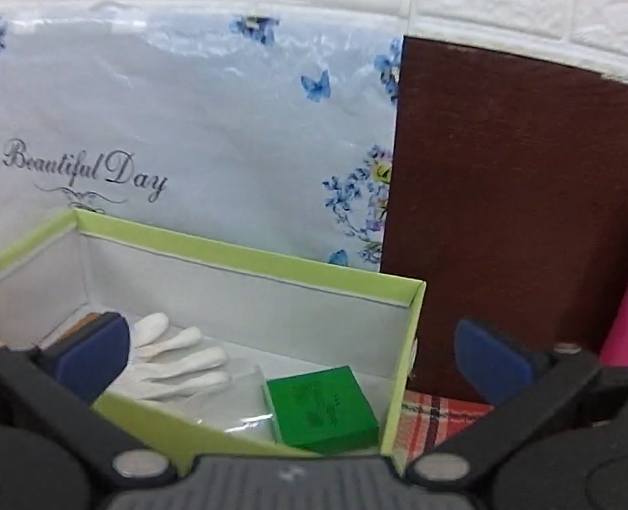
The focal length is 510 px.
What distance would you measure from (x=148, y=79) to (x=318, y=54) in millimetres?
121

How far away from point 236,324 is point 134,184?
0.422 ft

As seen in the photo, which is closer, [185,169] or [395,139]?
[395,139]

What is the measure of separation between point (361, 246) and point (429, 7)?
0.525 feet

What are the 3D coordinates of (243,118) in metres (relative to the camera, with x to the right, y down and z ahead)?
(-0.045, -0.088, 0.320)

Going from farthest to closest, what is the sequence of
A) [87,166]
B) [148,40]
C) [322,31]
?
[87,166]
[148,40]
[322,31]

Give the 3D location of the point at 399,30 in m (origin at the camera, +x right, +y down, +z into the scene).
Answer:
(0.055, -0.138, 0.296)

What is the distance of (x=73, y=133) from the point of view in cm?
35.9

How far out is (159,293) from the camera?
0.39 metres

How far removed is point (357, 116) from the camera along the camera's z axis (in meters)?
0.30

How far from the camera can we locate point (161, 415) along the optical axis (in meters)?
0.21

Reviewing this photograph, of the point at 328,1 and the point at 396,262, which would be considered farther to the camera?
the point at 396,262

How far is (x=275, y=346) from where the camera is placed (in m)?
0.38

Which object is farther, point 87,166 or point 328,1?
point 87,166

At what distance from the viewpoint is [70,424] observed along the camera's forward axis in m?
0.07

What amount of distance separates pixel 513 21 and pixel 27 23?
0.36 metres

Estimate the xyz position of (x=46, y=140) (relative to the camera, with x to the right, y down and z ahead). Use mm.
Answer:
(-217, -89, 369)

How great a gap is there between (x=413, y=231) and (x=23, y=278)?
0.28m

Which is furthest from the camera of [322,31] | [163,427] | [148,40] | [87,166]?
[87,166]

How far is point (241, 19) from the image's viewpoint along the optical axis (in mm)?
299

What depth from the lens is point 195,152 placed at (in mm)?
339

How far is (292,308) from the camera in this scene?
35.9 cm

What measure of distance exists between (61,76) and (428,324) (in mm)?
328
